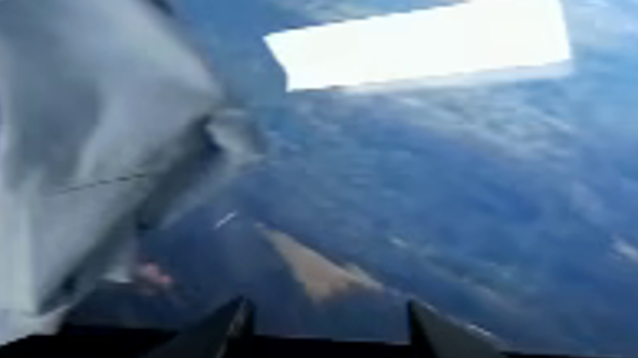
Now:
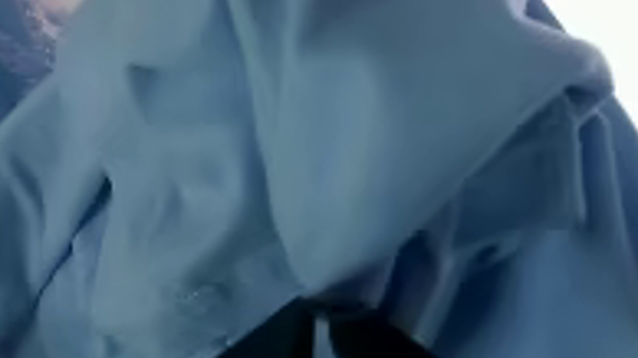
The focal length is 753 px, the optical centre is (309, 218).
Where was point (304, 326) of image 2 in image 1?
on the gripper
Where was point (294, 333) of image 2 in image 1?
on the gripper
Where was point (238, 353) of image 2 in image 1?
on the gripper
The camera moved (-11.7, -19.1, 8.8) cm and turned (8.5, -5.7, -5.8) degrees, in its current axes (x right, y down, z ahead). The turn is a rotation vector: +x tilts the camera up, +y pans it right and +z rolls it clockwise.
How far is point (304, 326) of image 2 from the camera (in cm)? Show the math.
Same point in image 1: it moves with the camera, so can't triangulate
Depth by eye ≈ 14.8 cm
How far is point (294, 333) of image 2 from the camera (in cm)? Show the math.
Same point in image 1: it moves with the camera, so can't triangulate
Depth by eye ≈ 14.1 cm
